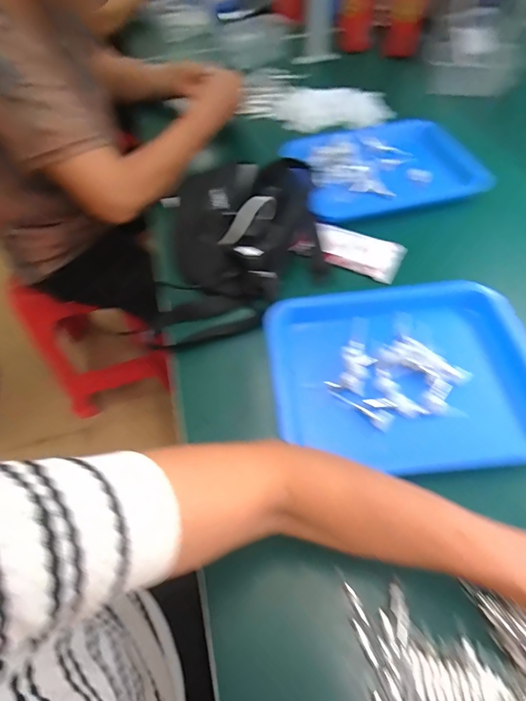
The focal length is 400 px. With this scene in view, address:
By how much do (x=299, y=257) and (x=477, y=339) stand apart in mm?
259

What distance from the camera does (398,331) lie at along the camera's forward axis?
489 mm

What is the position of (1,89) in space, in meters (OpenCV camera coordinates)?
(-0.366, -0.365, 0.553)

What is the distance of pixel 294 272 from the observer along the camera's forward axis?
0.56 m

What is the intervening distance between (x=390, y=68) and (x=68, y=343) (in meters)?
1.31

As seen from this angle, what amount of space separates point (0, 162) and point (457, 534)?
85.4cm

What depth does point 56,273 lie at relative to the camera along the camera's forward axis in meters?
0.81

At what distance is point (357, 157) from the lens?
27.17 inches

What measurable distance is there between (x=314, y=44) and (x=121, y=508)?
115.0cm

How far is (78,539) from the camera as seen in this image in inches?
6.86

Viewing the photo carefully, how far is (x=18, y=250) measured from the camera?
2.599ft

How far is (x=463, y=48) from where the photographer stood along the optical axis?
0.94m

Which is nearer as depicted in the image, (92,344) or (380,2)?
(380,2)

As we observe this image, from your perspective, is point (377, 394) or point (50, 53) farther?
point (50, 53)

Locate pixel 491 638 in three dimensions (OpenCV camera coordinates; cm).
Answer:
(18.0, 22.7, 31.1)

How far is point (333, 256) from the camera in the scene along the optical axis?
1.837 feet

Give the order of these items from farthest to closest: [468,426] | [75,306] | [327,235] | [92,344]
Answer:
[92,344] > [75,306] > [327,235] > [468,426]

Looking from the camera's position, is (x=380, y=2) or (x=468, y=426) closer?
(x=468, y=426)

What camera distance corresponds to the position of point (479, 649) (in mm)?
309

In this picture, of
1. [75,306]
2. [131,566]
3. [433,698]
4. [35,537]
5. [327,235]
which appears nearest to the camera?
[35,537]

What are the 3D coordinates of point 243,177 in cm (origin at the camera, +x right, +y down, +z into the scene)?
(-3.0, -27.2, 62.0)

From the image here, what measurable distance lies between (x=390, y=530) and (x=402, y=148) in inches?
26.65

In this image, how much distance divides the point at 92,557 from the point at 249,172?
0.58 metres
